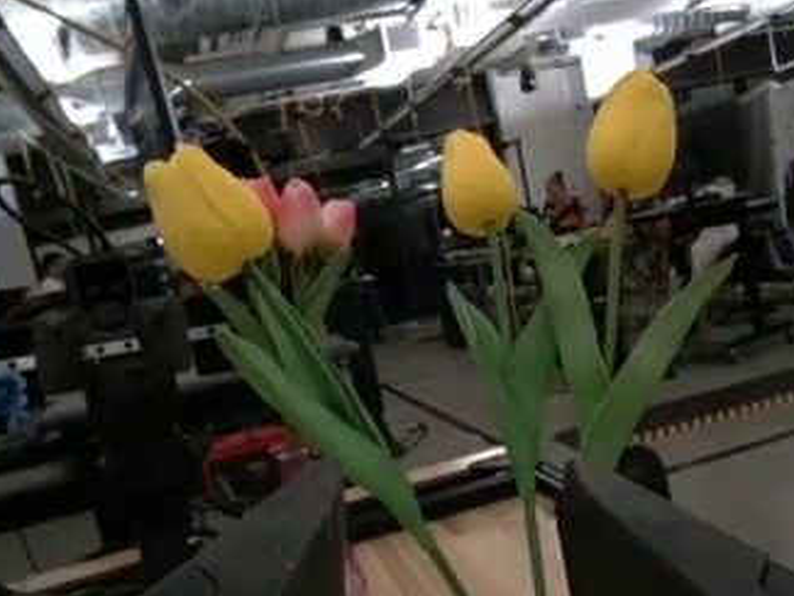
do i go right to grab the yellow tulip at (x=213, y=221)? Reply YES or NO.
NO

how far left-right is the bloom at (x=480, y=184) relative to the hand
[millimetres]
29 millimetres right

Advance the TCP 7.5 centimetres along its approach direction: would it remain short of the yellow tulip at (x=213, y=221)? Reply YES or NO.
YES

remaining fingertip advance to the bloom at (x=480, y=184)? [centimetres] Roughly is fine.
25 centimetres

